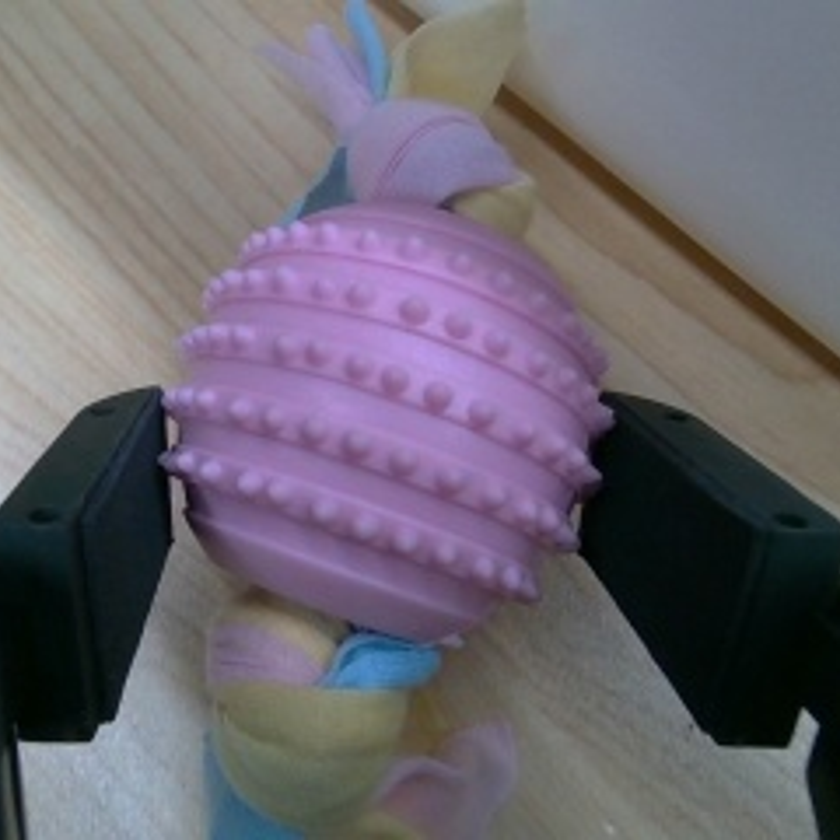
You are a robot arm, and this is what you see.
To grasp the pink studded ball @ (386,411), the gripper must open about 5 cm.
